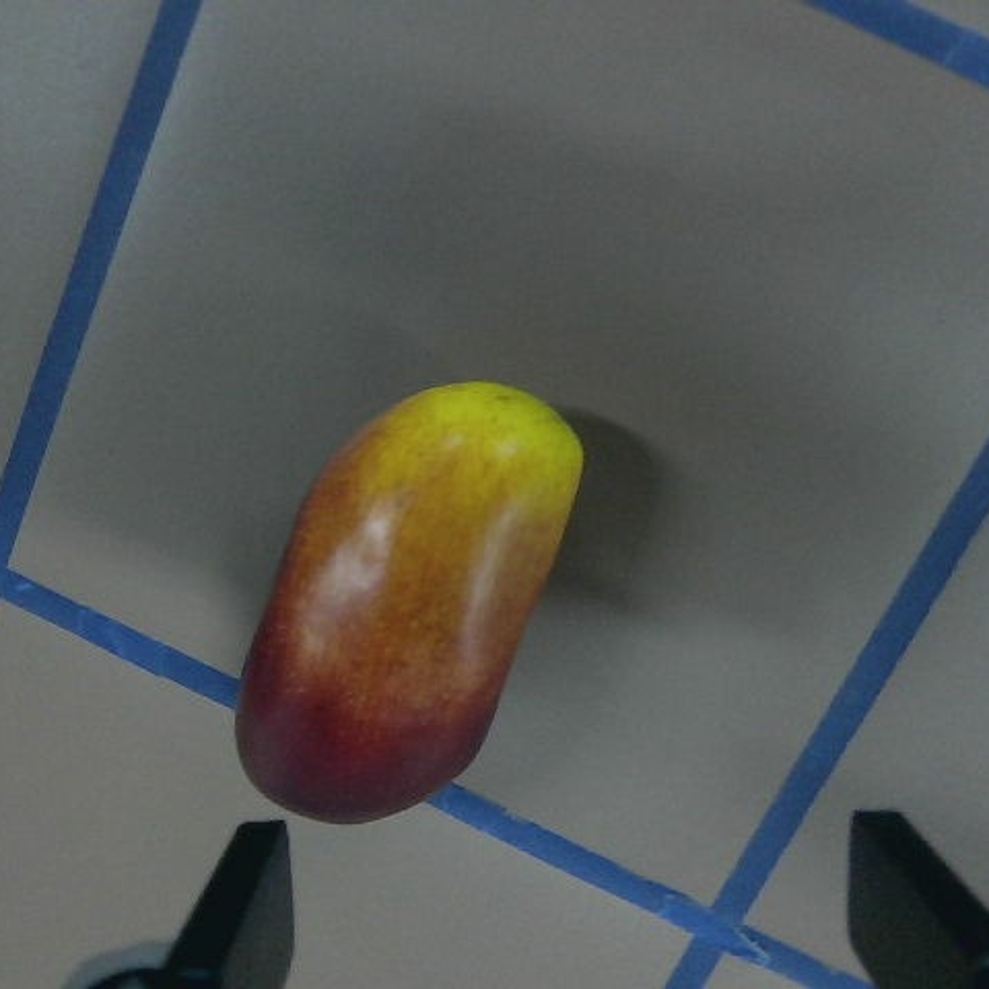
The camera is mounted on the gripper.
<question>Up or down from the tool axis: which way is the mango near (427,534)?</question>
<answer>up</answer>
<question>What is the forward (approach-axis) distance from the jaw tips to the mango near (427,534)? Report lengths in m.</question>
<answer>0.054 m</answer>
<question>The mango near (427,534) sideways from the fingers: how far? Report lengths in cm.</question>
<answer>2.7 cm to the left</answer>
